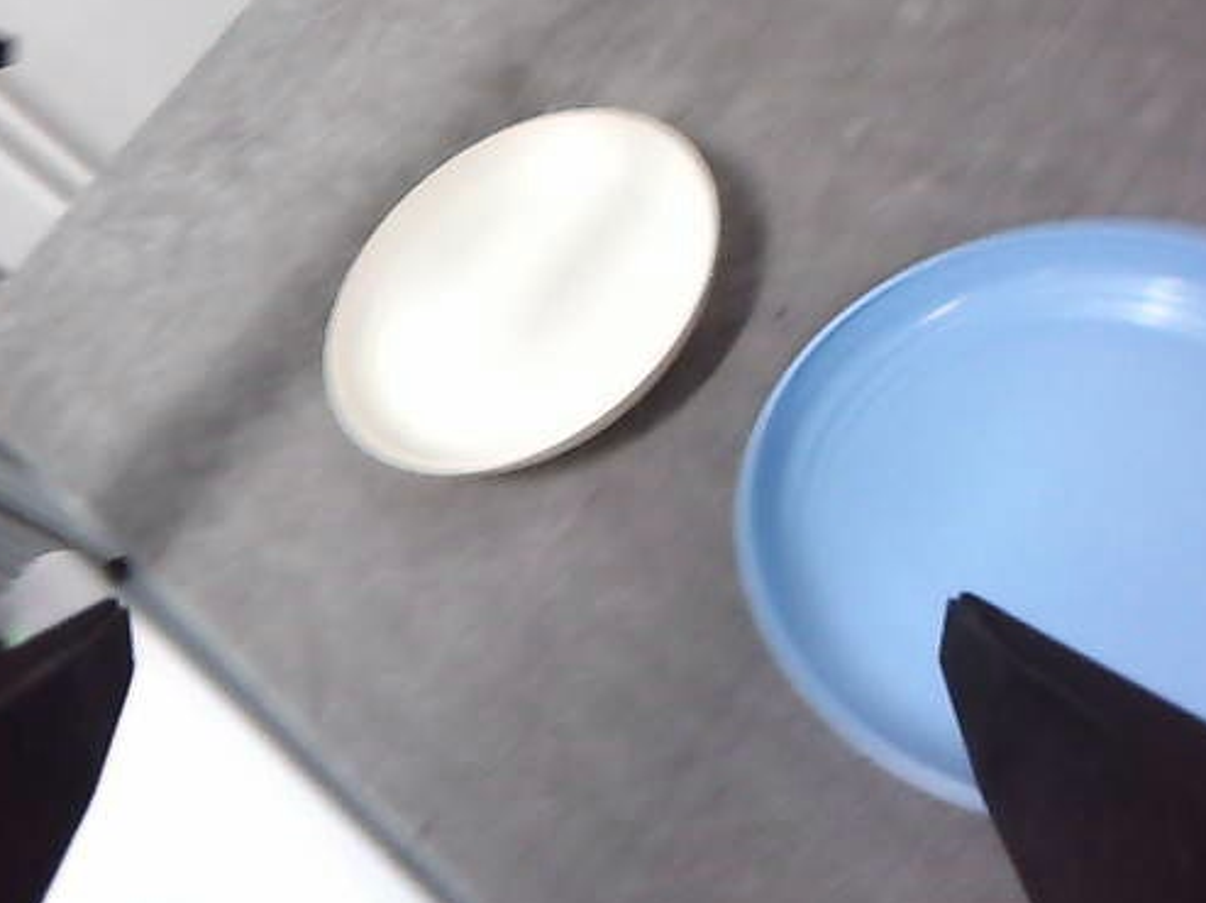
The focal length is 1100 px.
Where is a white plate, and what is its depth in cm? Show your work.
Position in the image: (523, 286)
Opposite edges: (367, 452), (682, 138)
Span in pixels = √((682 - 367)² + (452 - 138)²) = 445 px
Actual span ≈ 19.9 cm
Distance = focal length × actual span / span in pixels = 1100 × 19.9 / 445 = 49.2 cm
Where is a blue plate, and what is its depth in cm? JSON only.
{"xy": [1055, 494], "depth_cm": 35.5}
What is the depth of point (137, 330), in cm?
66.9
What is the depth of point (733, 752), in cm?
36.6
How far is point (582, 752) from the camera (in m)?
0.392
